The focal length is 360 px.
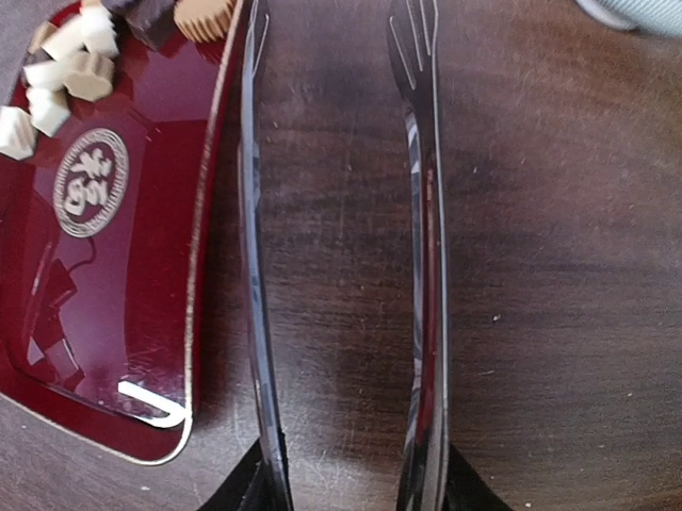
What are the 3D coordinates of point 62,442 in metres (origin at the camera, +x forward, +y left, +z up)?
(0.139, 0.159, -0.106)

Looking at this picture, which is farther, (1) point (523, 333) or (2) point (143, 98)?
(2) point (143, 98)

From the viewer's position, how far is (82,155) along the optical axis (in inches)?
5.81

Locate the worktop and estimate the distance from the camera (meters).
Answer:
[554,320], 0.120 meters

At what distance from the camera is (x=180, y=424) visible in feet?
0.427

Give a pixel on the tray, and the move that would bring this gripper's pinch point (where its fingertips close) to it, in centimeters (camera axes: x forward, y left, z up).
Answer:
[117,320], offset (4.5, 10.4, 2.4)

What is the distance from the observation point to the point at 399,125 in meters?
0.133

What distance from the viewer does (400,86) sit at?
0.441 ft

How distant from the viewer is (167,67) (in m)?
0.146

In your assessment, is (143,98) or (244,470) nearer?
(244,470)

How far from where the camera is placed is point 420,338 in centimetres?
12.5

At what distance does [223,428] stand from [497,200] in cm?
14.0

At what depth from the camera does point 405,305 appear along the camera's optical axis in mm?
127

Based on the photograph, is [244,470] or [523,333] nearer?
[244,470]

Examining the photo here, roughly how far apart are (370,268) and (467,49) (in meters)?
0.103

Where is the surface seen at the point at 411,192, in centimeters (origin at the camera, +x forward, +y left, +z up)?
(13.0, -2.4, 2.2)

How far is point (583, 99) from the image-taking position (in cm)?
12.5

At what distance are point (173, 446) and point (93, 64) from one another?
0.178 meters

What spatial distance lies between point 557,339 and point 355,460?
0.297ft
